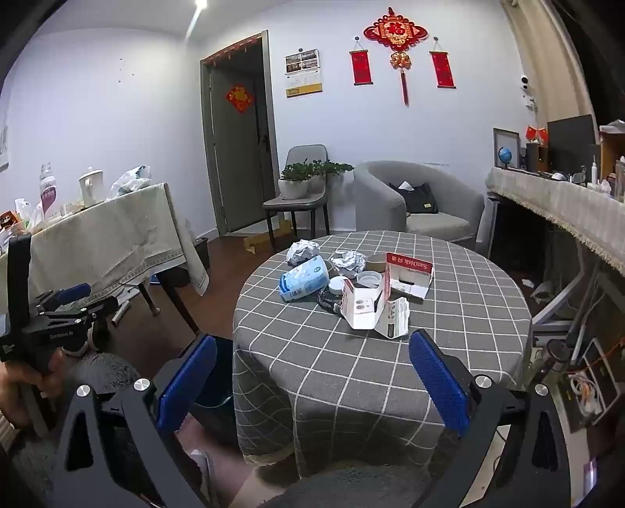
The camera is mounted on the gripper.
Query: Of the desk at pixel <449, 335> and the grey armchair at pixel <422, 203>, which one is farther from the camera? Tell me briefly.
Result: The grey armchair is more distant.
Query: Could you figure out which of the cloth-draped side table at pixel <113, 242> and the grey door at pixel <238, 156> is farther away? Tell me briefly.
Result: The grey door sits farther back.
Query: distance from camera to pixel <417, 432>? (in millimetres) A rough figure will do. Tell me briefly.
Result: About 168 millimetres from the camera.
Query: How do pixel <474, 318> and pixel <380, 225> compare, which is closer to the camera? Tell me briefly.
Result: Pixel <474, 318> sits closer.
